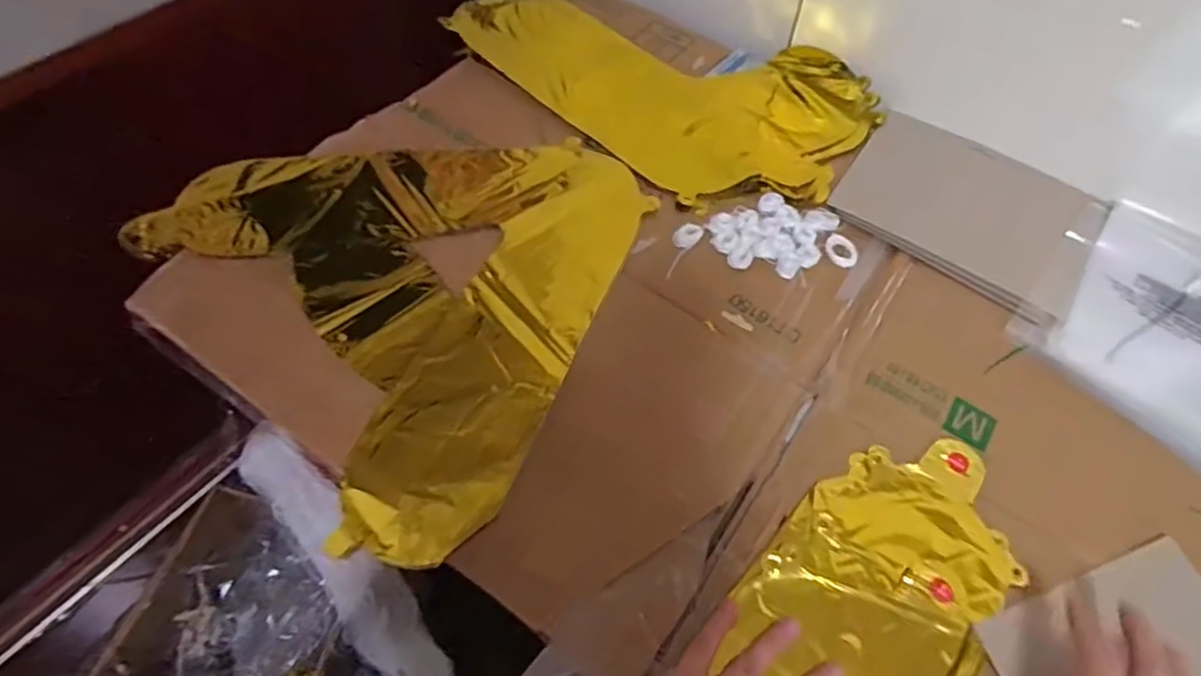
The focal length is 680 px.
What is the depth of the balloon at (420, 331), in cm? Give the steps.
Opposite edges: (119, 237), (637, 237)
Actual span ≈ 41.4 cm
Span in the image = 637 − 119 = 518 px
Depth = focal length × actual span ÷ span in the image = 680 × 41.4 ÷ 518 = 54.3 cm
